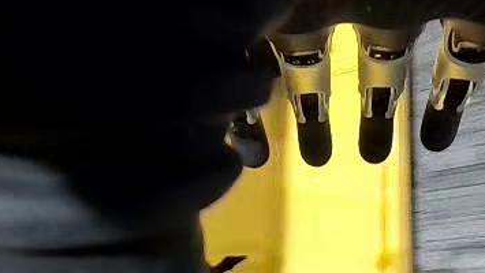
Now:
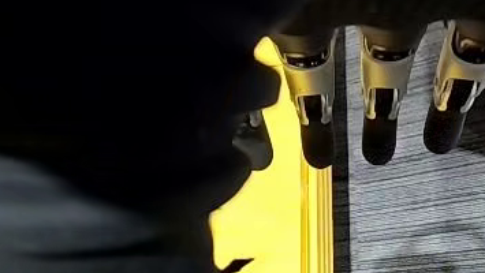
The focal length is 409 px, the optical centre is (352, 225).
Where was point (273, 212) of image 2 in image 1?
[348, 216]
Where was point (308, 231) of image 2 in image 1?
[383, 236]
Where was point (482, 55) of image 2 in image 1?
on the gripper
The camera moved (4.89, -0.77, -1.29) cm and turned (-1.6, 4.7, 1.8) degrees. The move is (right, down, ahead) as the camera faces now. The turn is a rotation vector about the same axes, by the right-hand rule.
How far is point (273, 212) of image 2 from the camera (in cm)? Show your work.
Match in image 1: (348, 216)
Lens distortion: small
With the camera's turn undone = (348, 216) rotated by (1.6, -4.7, -1.8) degrees = (314, 205)
Disparity in x = 314 - 273 = 41 px
Pixels from centre = 314 - 352 = -38 px
Depth = (focal length · move right - pixels from centre · move ahead) / disparity = (409 · 4.89 - (-38) · (-1.29)) / 41 = (2000.01 - 49.02) / 41 = 1950.99 / 41 = 47.6 cm
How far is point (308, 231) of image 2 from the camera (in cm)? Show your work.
Match in image 1: (383, 236)
Lens distortion: small
With the camera's turn undone = (383, 236) rotated by (1.6, -4.7, -1.8) degrees = (350, 224)
Disparity in x = 350 - 308 = 42 px
Pixels from centre = 350 - 352 = -2 px
Depth = (focal length · move right - pixels from centre · move ahead) / disparity = (409 · 4.89 - (-2) · (-1.29)) / 42 = (2000.01 - 2.58) / 42 = 1997.43 / 42 = 47.6 cm
